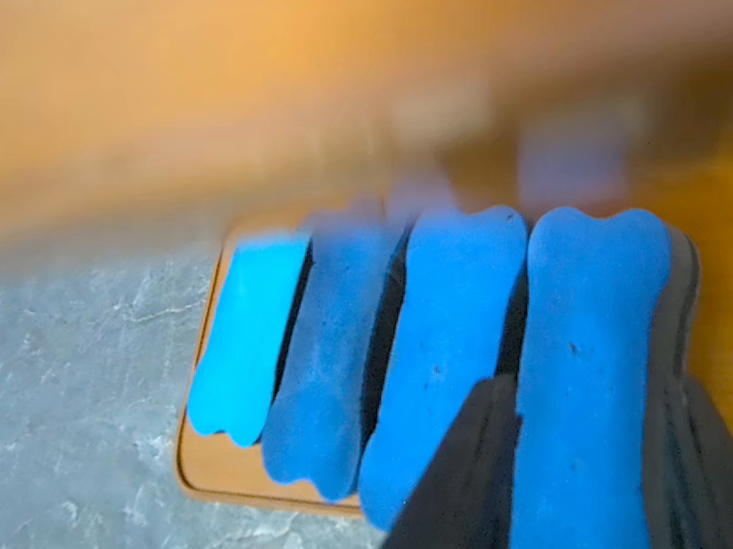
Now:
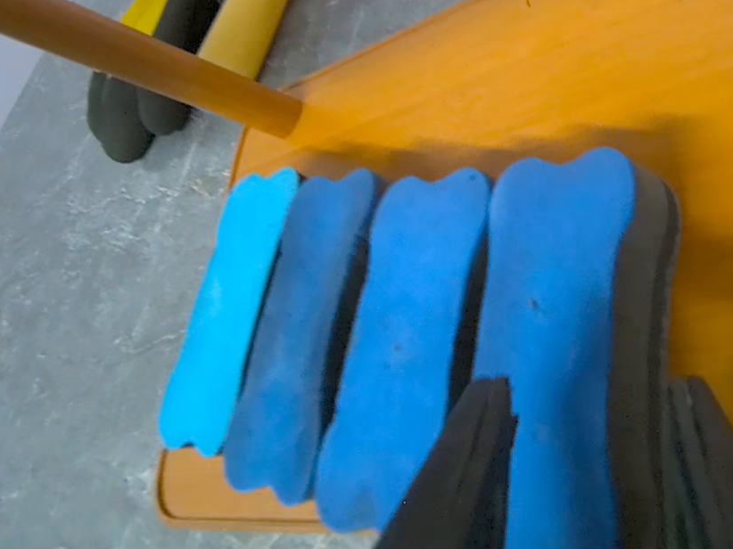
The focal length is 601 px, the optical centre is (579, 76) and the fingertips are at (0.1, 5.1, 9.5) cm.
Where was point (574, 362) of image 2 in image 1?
[612, 405]
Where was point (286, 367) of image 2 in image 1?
[323, 374]
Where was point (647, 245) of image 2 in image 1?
[673, 297]
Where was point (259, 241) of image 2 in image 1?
[284, 244]
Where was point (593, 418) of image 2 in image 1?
[629, 457]
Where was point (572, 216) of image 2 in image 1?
[609, 268]
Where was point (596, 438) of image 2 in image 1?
[631, 476]
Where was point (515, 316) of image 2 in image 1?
[555, 357]
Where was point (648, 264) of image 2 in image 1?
[673, 314]
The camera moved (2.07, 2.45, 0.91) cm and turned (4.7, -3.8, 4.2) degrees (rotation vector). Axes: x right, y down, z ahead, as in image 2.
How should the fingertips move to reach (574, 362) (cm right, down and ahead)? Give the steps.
In image 1: (612, 405)
Lens distortion: small
With the camera's turn undone = (612, 405) rotated by (-4.7, 3.8, -4.2) degrees = (682, 470)
Shift in x = 682 − 574 = 108 px
Pixels from centre = 682 − 579 = 103 px
Depth = (focal length × move right − pixels from centre × move ahead) ÷ shift = (601 × 2.07 − 103 × 0.91) ÷ 108 = (1244.07 − 93.73) ÷ 108 = 1150.34 ÷ 108 = 10.7 cm
Right of the camera ≈ -0.1 cm
Down from the camera ≈ 4.7 cm
From the fingertips = (right, down, depth) − fingertips = (-0.1, 4.7, 10.7) − (0.1, 5.1, 9.5) = (-0.2, -0.4, 1.2) cm
Would closing now pinch that exact spot? maybe
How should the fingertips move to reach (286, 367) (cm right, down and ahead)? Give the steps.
In image 1: (323, 374)
Lens distortion: small
With the camera's turn undone = (323, 374) rotated by (-4.7, 3.8, -4.2) degrees = (383, 447)
Shift in x = 383 − 286 = 97 px
Pixels from centre = 383 − 579 = -196 px
Depth = (focal length × move right − pixels from centre × move ahead) ÷ shift = (601 × 2.07 − (-196) × 0.91) ÷ 97 = (1244.07 − (-178.36)) ÷ 97 = 1422.43 ÷ 97 = 14.7 cm
Right of the camera ≈ -7.2 cm
Down from the camera ≈ 6.6 cm
From the fingertips = (right, down, depth) − fingertips = (-7.2, 6.6, 14.7) − (0.1, 5.1, 9.5) = (-7.3, 1.5, 5.2) cm
Would closing now pinch that exact spot? no
